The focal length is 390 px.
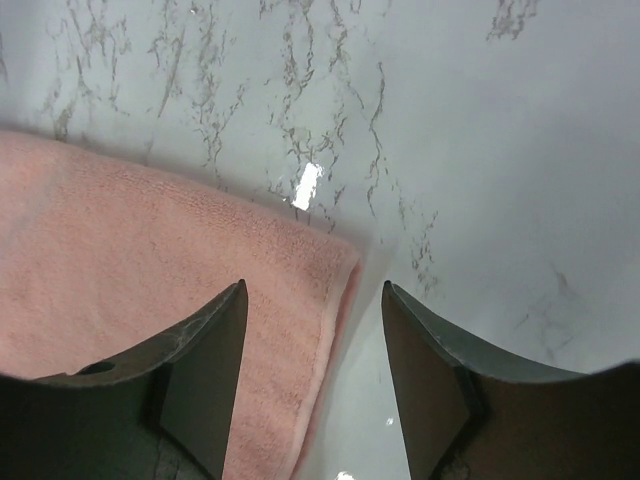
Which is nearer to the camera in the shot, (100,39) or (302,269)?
(302,269)

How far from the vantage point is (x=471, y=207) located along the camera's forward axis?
0.564 ft

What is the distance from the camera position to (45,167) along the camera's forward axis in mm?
234

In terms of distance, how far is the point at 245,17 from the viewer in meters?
0.196

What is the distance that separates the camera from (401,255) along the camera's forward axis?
0.611 feet

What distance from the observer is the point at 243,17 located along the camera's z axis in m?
0.196

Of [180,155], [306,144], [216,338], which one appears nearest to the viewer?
[216,338]

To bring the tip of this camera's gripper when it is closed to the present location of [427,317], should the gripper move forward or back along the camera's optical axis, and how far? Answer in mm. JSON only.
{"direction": "back", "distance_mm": 40}

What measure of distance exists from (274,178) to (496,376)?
15.8cm

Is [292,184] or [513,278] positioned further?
[292,184]

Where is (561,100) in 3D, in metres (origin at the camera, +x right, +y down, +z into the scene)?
(0.097, -0.056, 0.154)

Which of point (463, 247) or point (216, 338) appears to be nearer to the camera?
point (216, 338)

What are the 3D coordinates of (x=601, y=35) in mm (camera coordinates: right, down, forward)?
(107, -78, 147)

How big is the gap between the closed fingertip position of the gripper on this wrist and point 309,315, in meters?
0.045

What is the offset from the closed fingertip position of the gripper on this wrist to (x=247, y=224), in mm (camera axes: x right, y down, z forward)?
(-33, -29, 42)

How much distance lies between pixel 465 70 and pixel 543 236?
7.8cm

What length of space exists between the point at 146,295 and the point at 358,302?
13.2cm

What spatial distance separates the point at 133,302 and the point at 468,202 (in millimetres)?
202

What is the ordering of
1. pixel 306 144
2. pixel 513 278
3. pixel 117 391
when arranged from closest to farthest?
1. pixel 117 391
2. pixel 513 278
3. pixel 306 144

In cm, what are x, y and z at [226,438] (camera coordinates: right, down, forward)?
(-2.8, 6.0, 11.8)

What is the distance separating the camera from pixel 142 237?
0.226 meters

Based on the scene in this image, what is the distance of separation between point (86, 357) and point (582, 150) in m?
0.304

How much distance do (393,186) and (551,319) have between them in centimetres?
9.0

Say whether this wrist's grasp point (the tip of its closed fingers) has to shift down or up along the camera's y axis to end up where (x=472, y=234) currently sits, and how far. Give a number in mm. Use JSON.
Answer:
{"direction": "up", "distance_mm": 24}

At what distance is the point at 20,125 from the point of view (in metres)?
0.265

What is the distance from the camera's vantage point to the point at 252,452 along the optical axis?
0.223m

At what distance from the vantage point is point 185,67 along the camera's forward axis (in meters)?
0.213
